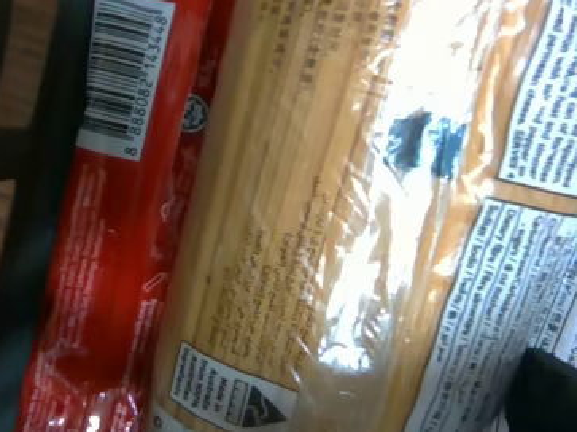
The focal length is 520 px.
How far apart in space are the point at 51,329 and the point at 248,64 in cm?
7.5

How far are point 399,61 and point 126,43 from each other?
58 mm

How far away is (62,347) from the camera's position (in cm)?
11.3

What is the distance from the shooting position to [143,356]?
11.3cm

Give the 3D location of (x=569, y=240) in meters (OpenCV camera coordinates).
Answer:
(0.044, 0.004, 0.088)

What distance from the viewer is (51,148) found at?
105 mm

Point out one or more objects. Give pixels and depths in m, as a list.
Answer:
- pasta bag [350,194]: 0.080 m
- red packet [112,226]: 0.109 m

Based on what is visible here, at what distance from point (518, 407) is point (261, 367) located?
4.1cm

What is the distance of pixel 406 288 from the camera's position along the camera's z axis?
0.082m

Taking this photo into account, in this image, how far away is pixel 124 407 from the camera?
0.379ft

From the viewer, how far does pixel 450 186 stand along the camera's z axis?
0.080 meters

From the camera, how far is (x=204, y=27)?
103 millimetres

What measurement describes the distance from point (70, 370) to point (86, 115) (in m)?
0.058

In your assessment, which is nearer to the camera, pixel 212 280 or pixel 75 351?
pixel 212 280

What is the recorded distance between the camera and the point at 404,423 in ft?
0.285

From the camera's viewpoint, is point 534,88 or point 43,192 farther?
point 43,192

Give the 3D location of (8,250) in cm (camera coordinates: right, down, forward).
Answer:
(-5.8, 0.7, 10.1)

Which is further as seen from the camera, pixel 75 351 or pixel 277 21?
pixel 75 351
